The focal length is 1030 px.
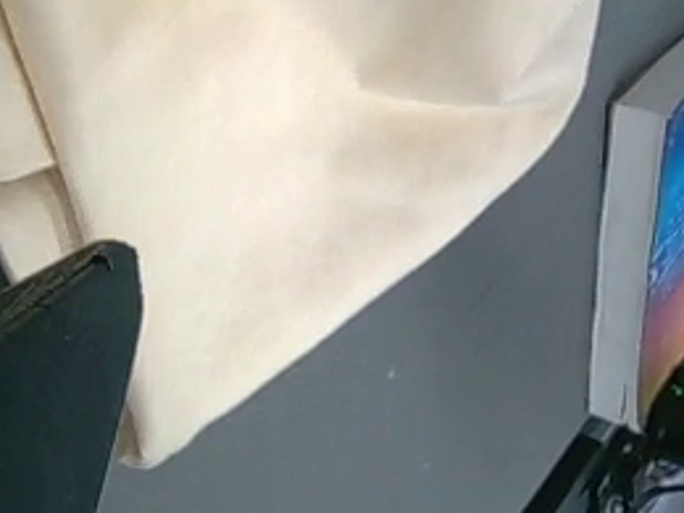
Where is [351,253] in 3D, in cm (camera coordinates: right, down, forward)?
(0.3, -0.1, 29.7)

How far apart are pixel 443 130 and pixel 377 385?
140 millimetres

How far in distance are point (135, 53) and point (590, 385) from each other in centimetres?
45.1

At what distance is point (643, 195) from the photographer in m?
0.513

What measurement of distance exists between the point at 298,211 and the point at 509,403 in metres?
0.270

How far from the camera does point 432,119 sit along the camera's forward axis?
0.966ft

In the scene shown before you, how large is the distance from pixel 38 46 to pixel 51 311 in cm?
9.3

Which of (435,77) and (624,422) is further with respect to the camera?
(624,422)

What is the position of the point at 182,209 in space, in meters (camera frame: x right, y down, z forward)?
(-0.036, -0.011, 0.242)

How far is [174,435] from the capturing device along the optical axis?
26.3 centimetres

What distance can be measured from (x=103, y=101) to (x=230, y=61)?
0.035 metres

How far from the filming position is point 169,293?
9.78 inches

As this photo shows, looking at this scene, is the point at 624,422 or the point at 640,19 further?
the point at 624,422

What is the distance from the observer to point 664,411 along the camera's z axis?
2.238 feet

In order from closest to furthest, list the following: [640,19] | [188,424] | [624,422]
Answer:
[188,424] < [640,19] < [624,422]

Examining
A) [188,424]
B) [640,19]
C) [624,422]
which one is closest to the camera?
[188,424]

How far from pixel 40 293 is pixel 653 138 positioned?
0.419m

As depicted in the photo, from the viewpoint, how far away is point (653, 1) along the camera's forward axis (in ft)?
1.637

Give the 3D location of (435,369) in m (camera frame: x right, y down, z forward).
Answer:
(0.040, 0.047, 0.440)

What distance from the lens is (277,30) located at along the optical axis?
0.242 m

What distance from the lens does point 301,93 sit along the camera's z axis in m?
0.258

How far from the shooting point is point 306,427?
0.377m

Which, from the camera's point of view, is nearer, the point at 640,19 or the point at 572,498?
the point at 640,19
